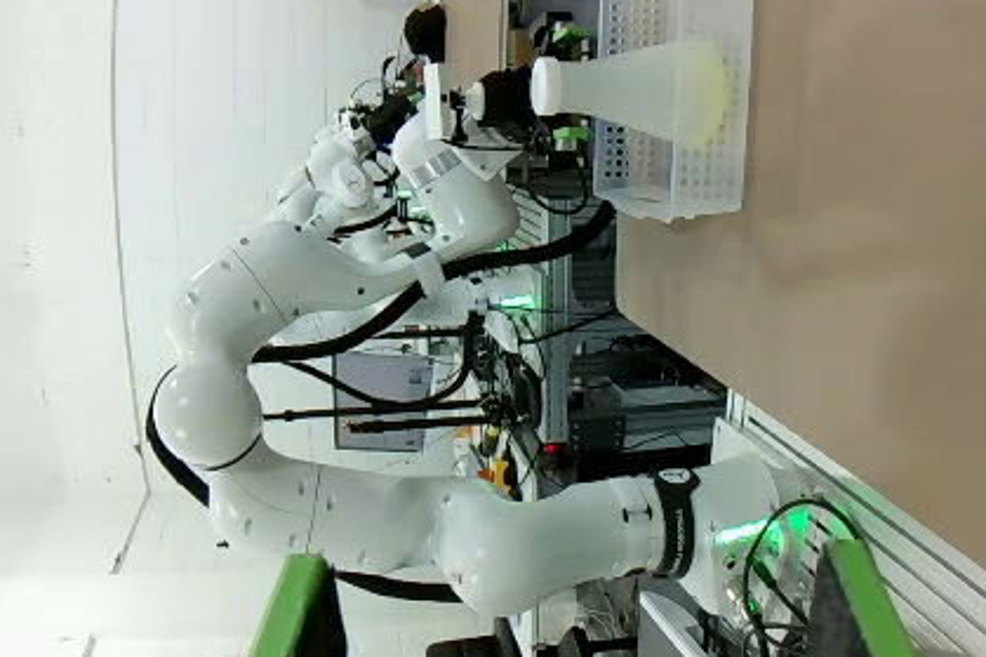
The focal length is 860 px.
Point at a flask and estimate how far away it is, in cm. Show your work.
Location: (671, 85)
Endpoints: (535, 68), (730, 100)
Span in the image = √((730 - 535)² + (100 - 68)²) = 198 px
Actual span ≈ 17.7 cm
Distance from the camera = focal length × actual span / span in the image = 860 × 17.7 / 198 = 76.9 cm
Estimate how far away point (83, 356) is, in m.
3.81
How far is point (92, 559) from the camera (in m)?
3.65
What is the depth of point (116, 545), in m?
3.78
